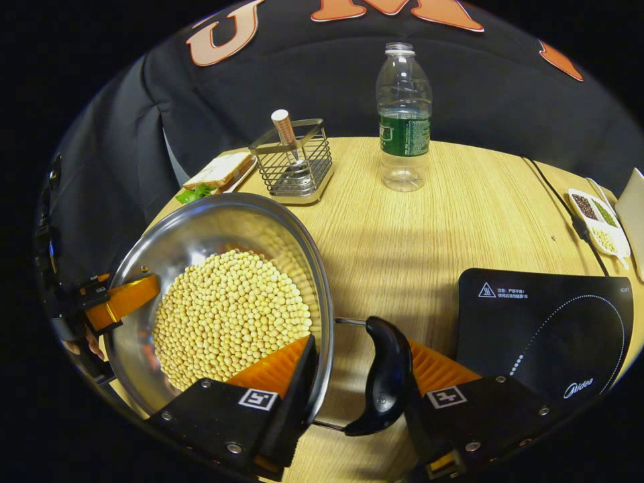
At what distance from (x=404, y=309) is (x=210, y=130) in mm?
614

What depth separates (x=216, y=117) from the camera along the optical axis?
1.348ft

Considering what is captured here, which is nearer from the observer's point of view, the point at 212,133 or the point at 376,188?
the point at 376,188

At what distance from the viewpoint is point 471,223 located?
197 mm

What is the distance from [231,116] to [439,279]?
0.57m

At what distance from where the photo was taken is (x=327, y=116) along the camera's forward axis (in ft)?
1.37

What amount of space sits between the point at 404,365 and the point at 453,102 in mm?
473

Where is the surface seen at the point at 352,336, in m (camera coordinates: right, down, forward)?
(0.023, 0.090, 0.162)

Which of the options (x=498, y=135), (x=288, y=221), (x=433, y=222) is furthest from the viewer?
(x=498, y=135)

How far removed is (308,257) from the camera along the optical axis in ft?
0.43

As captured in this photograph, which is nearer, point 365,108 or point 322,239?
point 322,239

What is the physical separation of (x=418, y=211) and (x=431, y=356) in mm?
183

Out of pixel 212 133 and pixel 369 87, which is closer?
pixel 369 87

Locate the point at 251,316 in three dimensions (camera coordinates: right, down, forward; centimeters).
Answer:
(-6.8, 7.9, 18.5)

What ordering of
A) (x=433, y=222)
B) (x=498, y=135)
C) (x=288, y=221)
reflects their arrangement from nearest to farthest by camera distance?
(x=288, y=221) → (x=433, y=222) → (x=498, y=135)

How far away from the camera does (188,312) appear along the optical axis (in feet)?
0.64

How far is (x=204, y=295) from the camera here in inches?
8.14

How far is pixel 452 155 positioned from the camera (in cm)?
29.4

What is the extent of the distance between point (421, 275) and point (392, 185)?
0.460ft

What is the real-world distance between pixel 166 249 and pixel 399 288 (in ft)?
0.83

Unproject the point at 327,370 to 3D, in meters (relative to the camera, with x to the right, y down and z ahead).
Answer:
(0.001, 0.073, 0.090)

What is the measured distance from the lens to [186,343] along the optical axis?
169 millimetres

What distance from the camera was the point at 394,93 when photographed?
15.4cm
